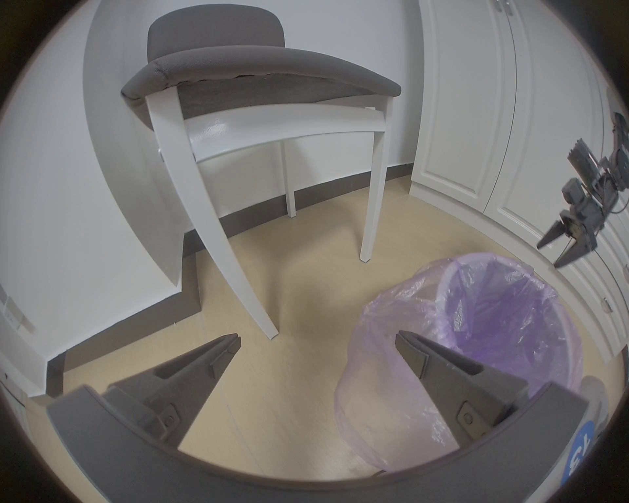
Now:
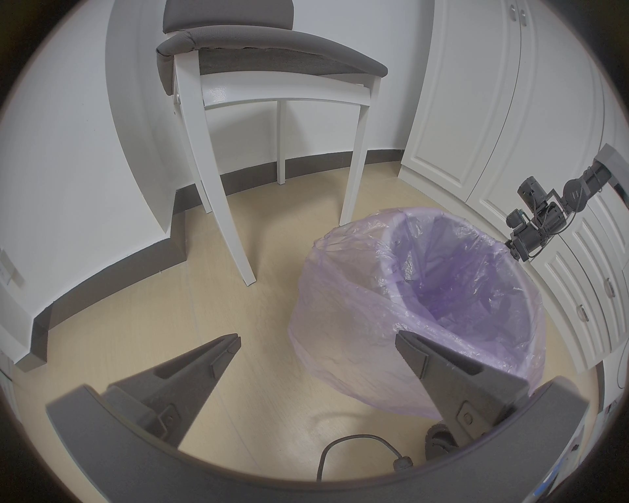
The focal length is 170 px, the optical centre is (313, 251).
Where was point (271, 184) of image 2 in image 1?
[281, 218]
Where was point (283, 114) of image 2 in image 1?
[287, 145]
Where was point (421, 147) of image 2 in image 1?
[430, 161]
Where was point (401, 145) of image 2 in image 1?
[408, 160]
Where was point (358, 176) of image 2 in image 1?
[377, 207]
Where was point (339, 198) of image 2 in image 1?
[356, 228]
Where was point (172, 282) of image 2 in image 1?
[188, 336]
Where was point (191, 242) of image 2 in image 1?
[205, 289]
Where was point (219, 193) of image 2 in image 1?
[231, 260]
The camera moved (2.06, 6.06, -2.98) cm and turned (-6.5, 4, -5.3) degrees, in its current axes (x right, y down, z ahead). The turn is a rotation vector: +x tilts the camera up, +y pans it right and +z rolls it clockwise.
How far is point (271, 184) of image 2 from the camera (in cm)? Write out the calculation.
In image 1: (281, 218)
Lens distortion: small
Without the rotation = (281, 218) rotated by (6.5, -4, 5.3) degrees = (272, 193)
Parallax in y = 193 − 184 = 9 px, too small to triangulate
Estimated depth ≈ 70.0 cm
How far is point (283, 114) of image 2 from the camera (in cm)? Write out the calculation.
In image 1: (287, 145)
Lens distortion: too large to triangulate
Estimated depth ≈ 49.2 cm
